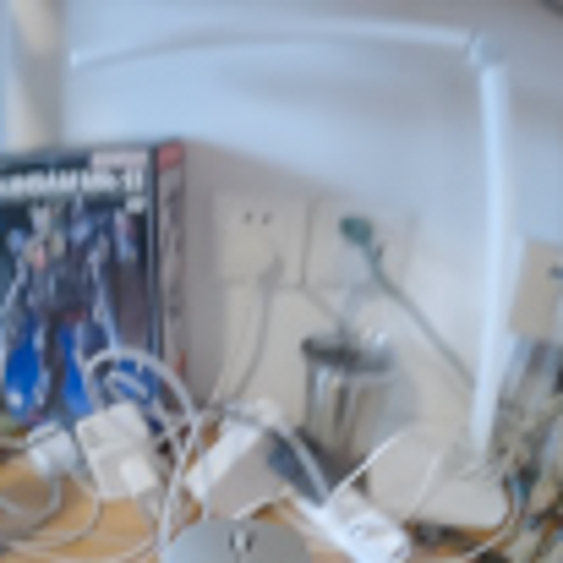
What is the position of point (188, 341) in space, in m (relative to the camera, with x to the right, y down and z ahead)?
(-0.096, 0.061, 0.488)

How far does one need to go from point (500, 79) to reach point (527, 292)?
0.627 feet

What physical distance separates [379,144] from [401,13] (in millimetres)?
133

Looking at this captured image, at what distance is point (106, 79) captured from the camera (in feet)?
1.332

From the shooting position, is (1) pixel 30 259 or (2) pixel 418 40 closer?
(2) pixel 418 40

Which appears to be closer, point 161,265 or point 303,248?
point 161,265

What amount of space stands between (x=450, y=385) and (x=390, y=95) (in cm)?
29.8

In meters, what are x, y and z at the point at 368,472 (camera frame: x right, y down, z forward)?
(0.086, 0.175, 0.420)

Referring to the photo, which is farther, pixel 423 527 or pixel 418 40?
pixel 423 527

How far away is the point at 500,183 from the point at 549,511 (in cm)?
28.0

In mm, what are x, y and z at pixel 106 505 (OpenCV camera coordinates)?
(-158, 199, 379)

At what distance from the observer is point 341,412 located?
0.410 meters

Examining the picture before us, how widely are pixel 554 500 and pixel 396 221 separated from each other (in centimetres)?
28.9

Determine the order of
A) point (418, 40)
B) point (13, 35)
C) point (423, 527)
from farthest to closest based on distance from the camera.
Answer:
point (13, 35)
point (423, 527)
point (418, 40)

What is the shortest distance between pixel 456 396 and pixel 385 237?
0.631ft

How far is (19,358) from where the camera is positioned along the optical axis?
42.7 centimetres

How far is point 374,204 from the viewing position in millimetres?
430

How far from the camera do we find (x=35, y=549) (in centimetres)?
31.7

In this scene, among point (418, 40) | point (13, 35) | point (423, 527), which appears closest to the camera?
point (418, 40)

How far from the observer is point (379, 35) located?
30.3 centimetres

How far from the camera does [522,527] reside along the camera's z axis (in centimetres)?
34.9

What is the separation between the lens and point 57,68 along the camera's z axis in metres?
0.402

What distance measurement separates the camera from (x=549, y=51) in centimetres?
36.0
